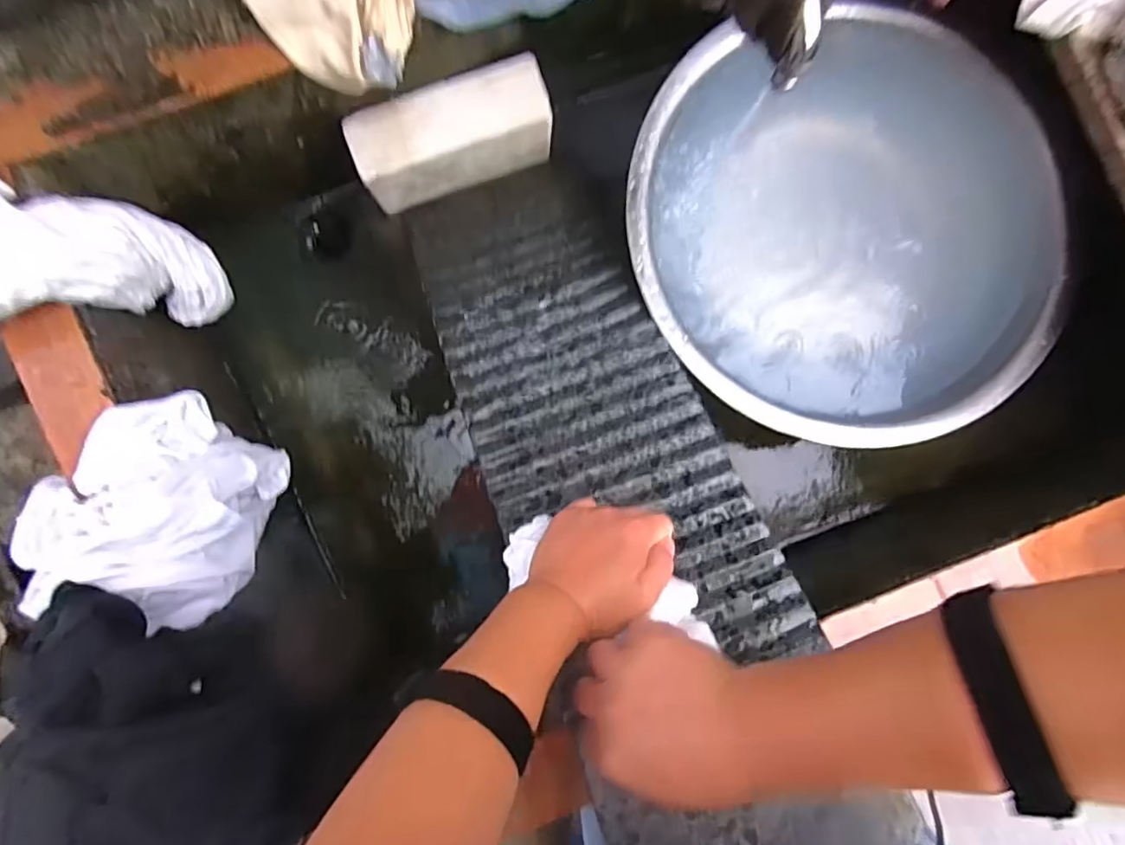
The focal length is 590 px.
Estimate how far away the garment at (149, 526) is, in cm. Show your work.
Endpoints: (15, 517), (269, 517)
Physical span ≈ 19.6 cm
Apparent span = 269 − 15 = 254 px
Distance from the camera = focal length × physical span ÷ apparent span = 590 × 19.6 ÷ 254 = 45.5 cm
